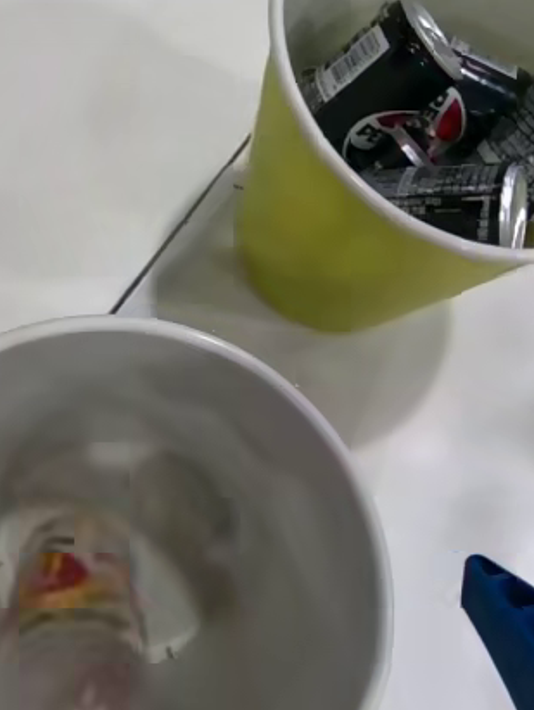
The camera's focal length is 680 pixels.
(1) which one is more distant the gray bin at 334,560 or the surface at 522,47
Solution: The surface at 522,47
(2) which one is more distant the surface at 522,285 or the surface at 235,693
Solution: The surface at 522,285
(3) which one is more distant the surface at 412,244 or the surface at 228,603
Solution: The surface at 228,603
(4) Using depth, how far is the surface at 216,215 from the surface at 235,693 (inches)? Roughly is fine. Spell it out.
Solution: Thirteen inches
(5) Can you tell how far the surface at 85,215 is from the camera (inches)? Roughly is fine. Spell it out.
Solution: Nineteen inches
